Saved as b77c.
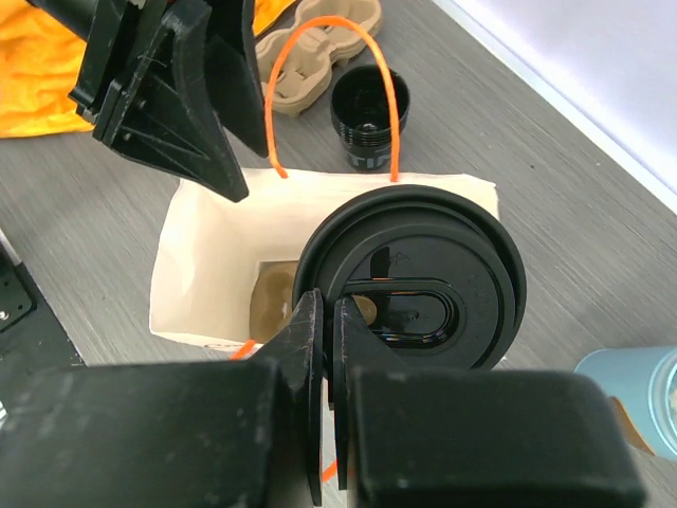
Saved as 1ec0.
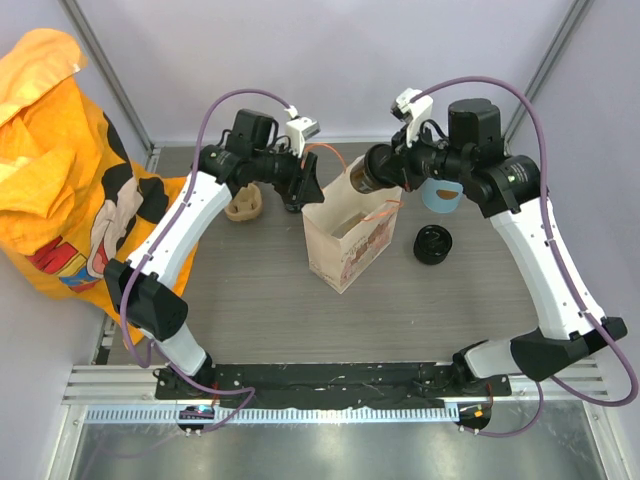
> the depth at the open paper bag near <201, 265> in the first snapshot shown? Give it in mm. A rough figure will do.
295
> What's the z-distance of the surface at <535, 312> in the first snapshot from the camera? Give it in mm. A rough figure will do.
507
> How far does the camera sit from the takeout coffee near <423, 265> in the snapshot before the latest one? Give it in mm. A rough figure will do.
143
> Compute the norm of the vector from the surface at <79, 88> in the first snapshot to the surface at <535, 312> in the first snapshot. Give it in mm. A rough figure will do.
503
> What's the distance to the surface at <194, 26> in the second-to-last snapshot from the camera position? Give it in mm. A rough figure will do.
170
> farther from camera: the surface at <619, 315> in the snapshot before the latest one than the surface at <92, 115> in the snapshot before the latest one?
Yes.
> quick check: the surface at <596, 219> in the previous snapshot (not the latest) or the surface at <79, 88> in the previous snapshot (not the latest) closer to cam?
surface at <79, 88> in the previous snapshot (not the latest)
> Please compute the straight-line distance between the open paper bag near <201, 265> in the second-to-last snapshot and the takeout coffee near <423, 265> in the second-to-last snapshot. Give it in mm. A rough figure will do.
198
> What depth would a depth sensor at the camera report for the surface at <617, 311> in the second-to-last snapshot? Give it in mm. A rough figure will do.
504
